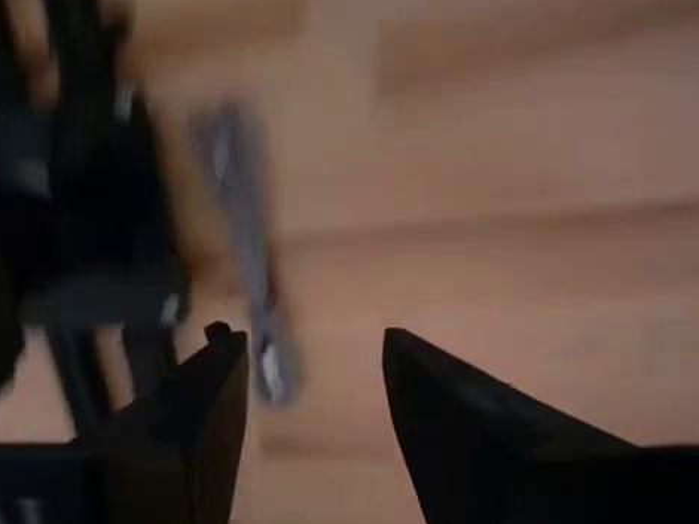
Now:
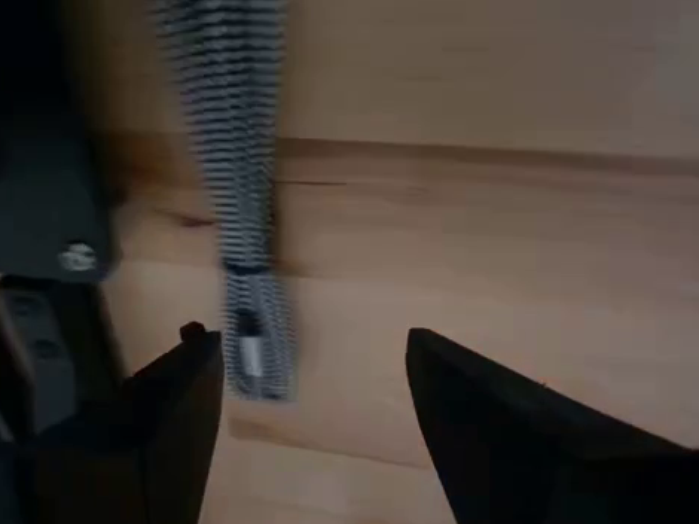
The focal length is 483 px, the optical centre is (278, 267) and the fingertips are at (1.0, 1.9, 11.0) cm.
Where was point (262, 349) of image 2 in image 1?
[275, 359]
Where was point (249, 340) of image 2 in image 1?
[266, 355]
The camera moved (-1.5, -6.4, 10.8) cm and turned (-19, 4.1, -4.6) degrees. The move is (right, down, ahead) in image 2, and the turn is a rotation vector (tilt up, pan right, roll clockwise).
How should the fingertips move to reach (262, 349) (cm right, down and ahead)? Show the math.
In image 1: (275, 359)
Lens distortion: small
Corrected for the turn = (275, 359) rotated by (19, -4.1, 4.6) degrees = (239, 195)
Disparity in y = 195 − 349 = -154 px
Pixels from centre = 195 − 267 = -72 px
Depth = (focal length × move down − pixels from centre × move ahead) / disparity = (483 × (-6.4) − (-72) × 10.8) / (-154) = (-3091.2 − (-777.6)) / (-154) = -2313.6 / (-154) = 15.0 cm
Right of the camera = (x − centre x) × depth / focal length = (262 − 278) × 15.0 / 483 = -0.5 cm
Down from the camera = (y − centre y) × depth / focal length = (349 − 267) × 15.0 / 483 = 2.5 cm
From the fingertips = (right, down, depth) − fingertips = (-0.5, 2.5, 15.0) − (1.0, 1.9, 11.0) = (-1.5, 0.6, 4.0) cm
Would the fingertips close on that exact spot? no
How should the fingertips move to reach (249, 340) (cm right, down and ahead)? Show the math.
In image 1: (266, 355)
Lens distortion: small
Corrected for the turn = (266, 355) rotated by (19, -4.1, 4.6) degrees = (231, 191)
Disparity in y = 191 − 340 = -149 px
Pixels from centre = 191 − 267 = -76 px
Depth = (focal length × move down − pixels from centre × move ahead) / disparity = (483 × (-6.4) − (-76) × 10.8) / (-149) = (-3091.2 − (-820.8)) / (-149) = -2270.4 / (-149) = 15.2 cm
Right of the camera = (x − centre x) × depth / focal length = (249 − 278) × 15.2 / 483 = -0.9 cm
Down from the camera = (y − centre y) × depth / focal length = (340 − 267) × 15.2 / 483 = 2.3 cm
From the fingertips = (right, down, depth) − fingertips = (-0.9, 2.3, 15.2) − (1.0, 1.9, 11.0) = (-1.9, 0.4, 4.2) cm
Would the fingertips close on that exact spot? no
